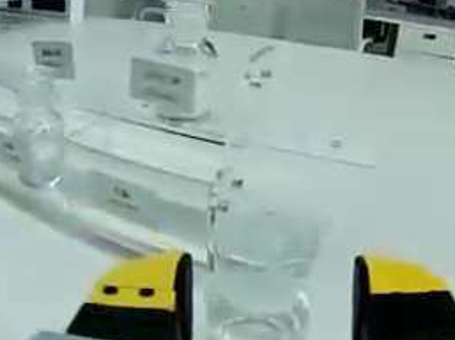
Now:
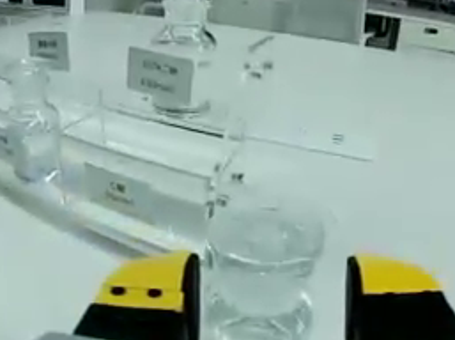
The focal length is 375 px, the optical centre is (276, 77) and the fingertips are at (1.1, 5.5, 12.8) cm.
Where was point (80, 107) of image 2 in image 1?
[85, 114]
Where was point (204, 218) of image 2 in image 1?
[207, 223]
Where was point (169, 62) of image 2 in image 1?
[171, 73]
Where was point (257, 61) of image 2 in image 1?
[257, 70]
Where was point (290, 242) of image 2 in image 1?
[289, 244]
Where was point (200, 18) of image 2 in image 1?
[202, 29]
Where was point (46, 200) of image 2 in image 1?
[51, 206]
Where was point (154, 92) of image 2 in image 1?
[157, 101]
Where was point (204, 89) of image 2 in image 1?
[205, 98]
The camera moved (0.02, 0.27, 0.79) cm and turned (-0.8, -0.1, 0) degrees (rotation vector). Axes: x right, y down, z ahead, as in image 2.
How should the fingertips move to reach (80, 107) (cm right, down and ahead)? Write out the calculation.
Same point in image 1: (85, 114)
Lens distortion: too large to triangulate
Depth by eye: about 23.1 cm
Right of the camera: about -13.4 cm
Down from the camera: about 2.0 cm
From the fingertips = (right, down, depth) - fingertips = (-13.4, 2.0, 23.1) - (1.1, 5.5, 12.8) = (-14.5, -3.5, 10.3) cm
Would closing now pinch that exact spot? no
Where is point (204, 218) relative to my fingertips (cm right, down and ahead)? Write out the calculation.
Same point in image 1: (207, 223)
Lens distortion: too large to triangulate
Depth by eye: about 20.1 cm
Right of the camera: about -4.1 cm
Down from the camera: about 8.1 cm
From the fingertips = (right, down, depth) - fingertips = (-4.1, 8.1, 20.1) - (1.1, 5.5, 12.8) = (-5.2, 2.6, 7.3) cm
Would closing now pinch that exact spot? no
